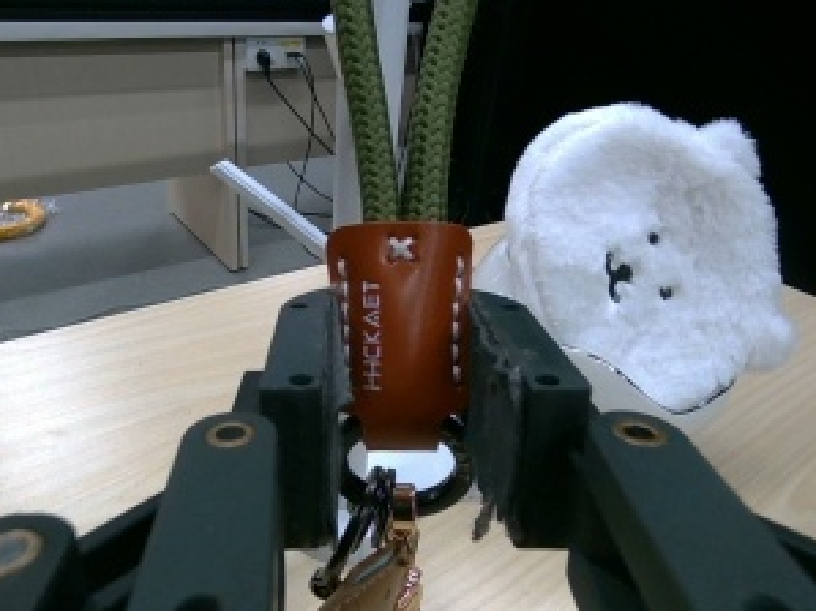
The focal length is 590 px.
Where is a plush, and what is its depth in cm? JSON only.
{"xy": [634, 255], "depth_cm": 27.1}
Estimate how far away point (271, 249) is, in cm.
190.5
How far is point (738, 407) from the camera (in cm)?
37.0
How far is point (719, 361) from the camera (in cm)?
26.8
